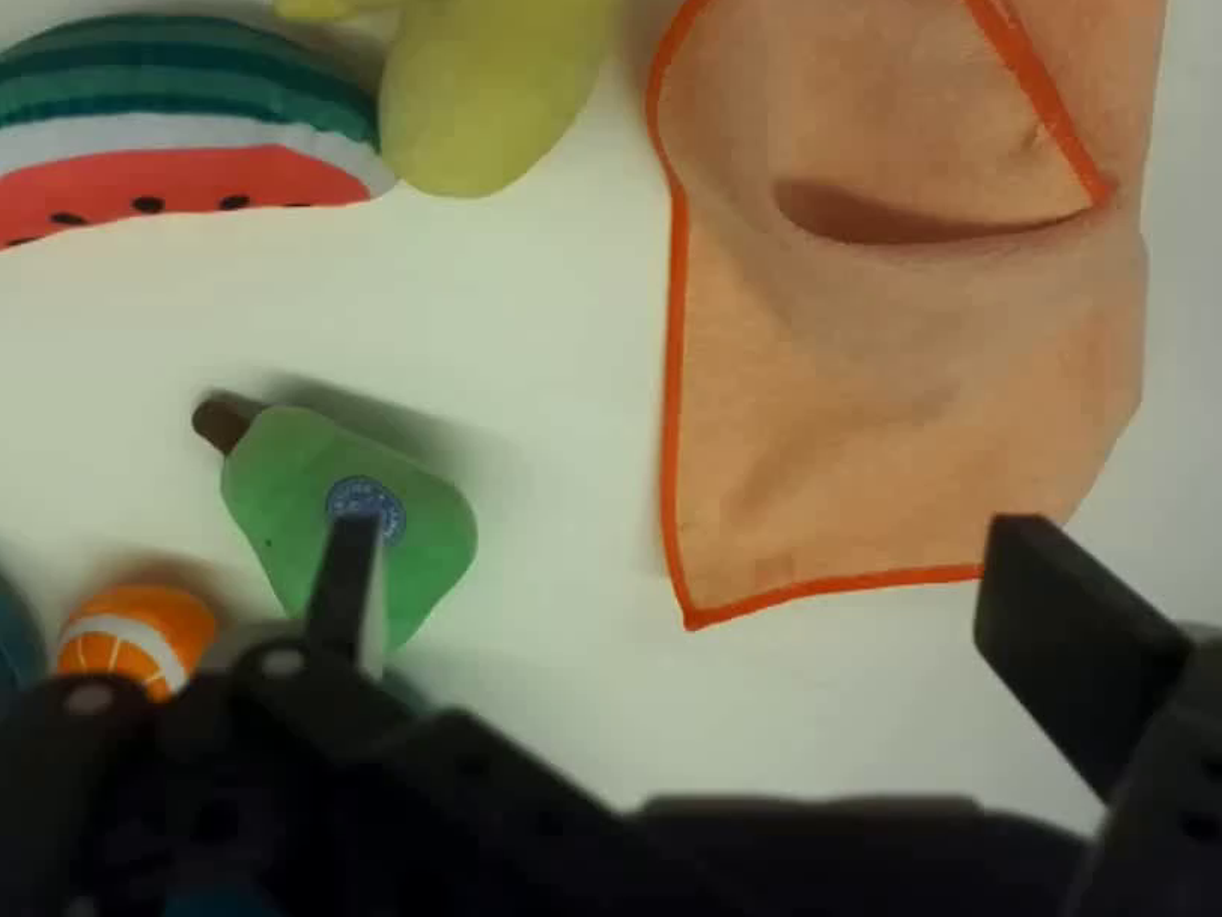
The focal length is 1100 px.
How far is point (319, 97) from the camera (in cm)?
28.4
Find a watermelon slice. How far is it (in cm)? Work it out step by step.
Location: (143, 115)
Opposite edges: (124, 15), (151, 214)
Size in pixels = √((151 − 124)² + (214 − 15)²) = 201 px
Physical size ≈ 4.9 cm
Distance from the camera = focal length × physical size ÷ size in pixels = 1100 × 4.9 ÷ 201 = 26.8 cm
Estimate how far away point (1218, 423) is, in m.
0.37
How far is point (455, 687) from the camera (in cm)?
39.9
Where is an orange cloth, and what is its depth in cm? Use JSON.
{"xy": [906, 80], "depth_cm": 29.1}
